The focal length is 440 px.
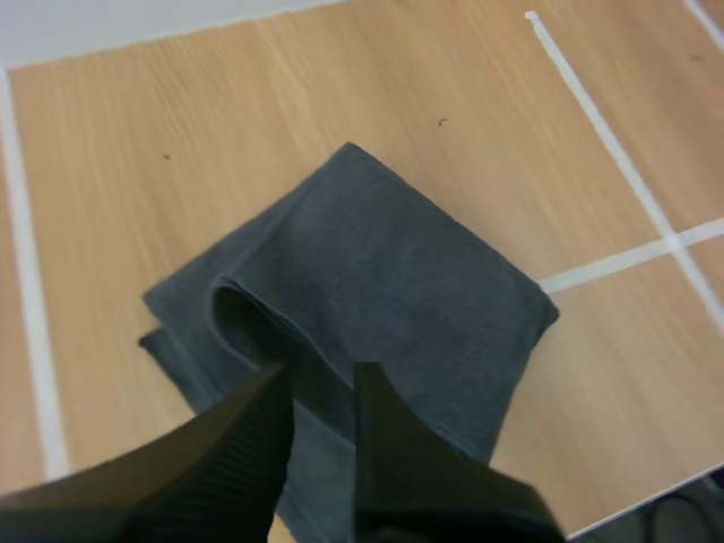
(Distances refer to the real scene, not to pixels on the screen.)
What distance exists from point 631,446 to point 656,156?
277 millimetres

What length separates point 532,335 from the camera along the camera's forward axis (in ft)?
0.956

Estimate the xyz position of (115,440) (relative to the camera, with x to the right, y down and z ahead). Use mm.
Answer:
(-142, 96, 243)

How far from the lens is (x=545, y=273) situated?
34.7cm

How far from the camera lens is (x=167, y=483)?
61 millimetres

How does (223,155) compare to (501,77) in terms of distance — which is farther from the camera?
(501,77)

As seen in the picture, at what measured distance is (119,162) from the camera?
302 millimetres

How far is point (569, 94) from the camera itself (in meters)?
0.428

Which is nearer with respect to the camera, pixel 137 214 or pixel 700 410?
pixel 137 214

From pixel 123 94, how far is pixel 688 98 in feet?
1.785

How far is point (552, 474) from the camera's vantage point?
0.954ft

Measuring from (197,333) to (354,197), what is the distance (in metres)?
0.127

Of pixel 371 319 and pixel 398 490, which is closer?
pixel 398 490

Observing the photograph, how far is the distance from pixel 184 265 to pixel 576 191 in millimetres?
324

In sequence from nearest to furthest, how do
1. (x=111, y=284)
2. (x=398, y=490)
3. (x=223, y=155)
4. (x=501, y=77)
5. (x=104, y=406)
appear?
(x=398, y=490) < (x=104, y=406) < (x=111, y=284) < (x=223, y=155) < (x=501, y=77)

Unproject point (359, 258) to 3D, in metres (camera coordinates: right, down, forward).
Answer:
(-0.006, -0.006, 0.267)

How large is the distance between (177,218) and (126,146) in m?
0.067

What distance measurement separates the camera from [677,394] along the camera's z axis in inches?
13.11

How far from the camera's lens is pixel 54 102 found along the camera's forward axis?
0.307 metres

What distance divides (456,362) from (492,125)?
232 mm

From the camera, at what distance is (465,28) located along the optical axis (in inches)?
16.82

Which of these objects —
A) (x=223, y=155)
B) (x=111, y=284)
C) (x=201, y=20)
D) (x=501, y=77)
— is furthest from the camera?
(x=501, y=77)

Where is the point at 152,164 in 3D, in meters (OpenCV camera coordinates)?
(-0.153, -0.073, 0.307)
